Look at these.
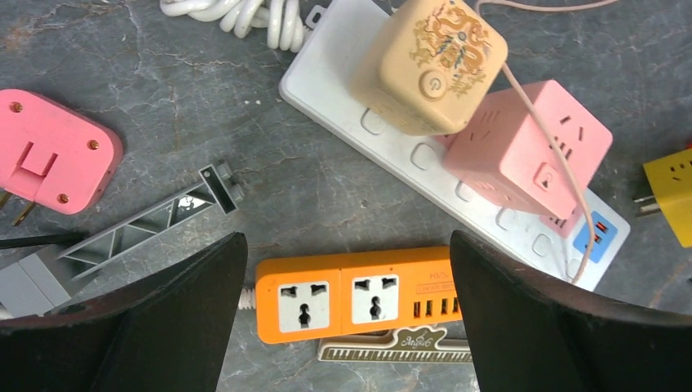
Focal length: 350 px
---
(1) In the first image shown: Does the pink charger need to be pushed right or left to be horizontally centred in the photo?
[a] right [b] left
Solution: a
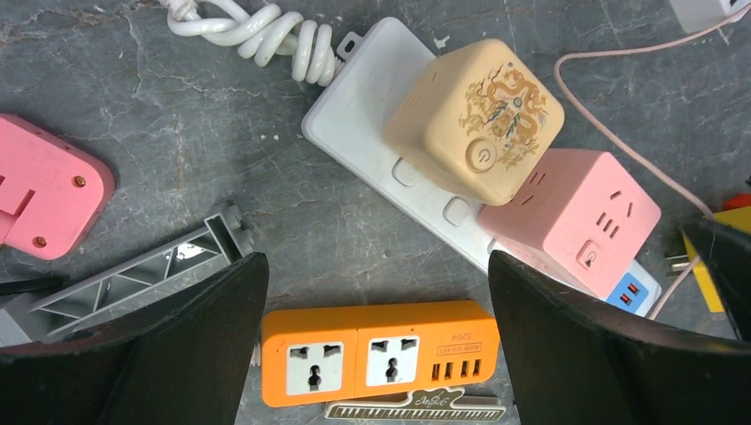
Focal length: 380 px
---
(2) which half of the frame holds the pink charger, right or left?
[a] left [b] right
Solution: a
